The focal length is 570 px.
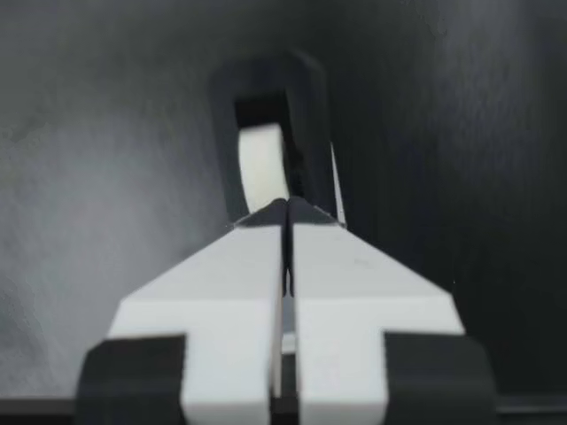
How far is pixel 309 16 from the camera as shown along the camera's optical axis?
34.0 cm

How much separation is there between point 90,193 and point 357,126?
0.534ft

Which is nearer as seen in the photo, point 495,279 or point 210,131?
point 495,279

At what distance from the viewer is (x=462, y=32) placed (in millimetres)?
323

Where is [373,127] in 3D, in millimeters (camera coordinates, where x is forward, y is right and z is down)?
(318, 52, -52)

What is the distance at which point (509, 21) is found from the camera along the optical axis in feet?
1.047

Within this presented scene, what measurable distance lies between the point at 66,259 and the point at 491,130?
252mm

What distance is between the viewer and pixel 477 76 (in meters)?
0.315

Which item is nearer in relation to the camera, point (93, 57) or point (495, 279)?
point (495, 279)

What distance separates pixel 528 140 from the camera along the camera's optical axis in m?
0.303

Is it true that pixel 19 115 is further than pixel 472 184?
Yes

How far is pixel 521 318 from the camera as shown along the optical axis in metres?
0.284

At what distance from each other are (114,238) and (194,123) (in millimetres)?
83

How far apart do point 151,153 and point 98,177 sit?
35 mm

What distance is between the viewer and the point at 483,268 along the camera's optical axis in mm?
292

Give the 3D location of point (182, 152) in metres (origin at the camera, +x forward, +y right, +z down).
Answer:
(0.334, -0.058, -0.040)

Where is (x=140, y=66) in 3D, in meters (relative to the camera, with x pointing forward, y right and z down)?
(0.351, -0.087, -0.096)

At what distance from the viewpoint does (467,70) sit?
12.48 inches

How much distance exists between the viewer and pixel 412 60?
0.324m

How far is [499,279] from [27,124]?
294mm

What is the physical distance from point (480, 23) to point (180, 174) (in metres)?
0.193
